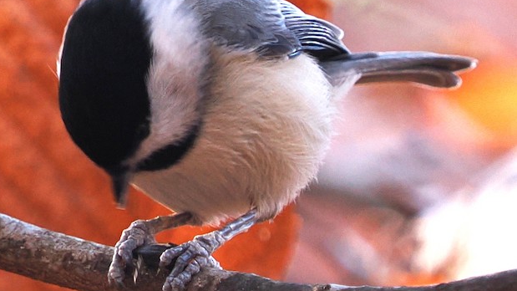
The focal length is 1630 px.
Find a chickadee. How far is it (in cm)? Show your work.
Location: (208, 102)
Edge pixels: (67, 124), (473, 63)
Size in the image = sqrt((473 - 67)^2 + (124 - 63)^2) = 411 px
Actual size: about 8.9 cm
Distance from the camera = focal length * actual size / size in the image = 1630 * 8.9 / 411 = 35.3 cm
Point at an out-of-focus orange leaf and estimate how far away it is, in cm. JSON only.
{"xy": [5, 87], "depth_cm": 31.0}
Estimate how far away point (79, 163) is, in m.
0.32
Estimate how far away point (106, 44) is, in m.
0.33
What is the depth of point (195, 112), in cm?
35.2
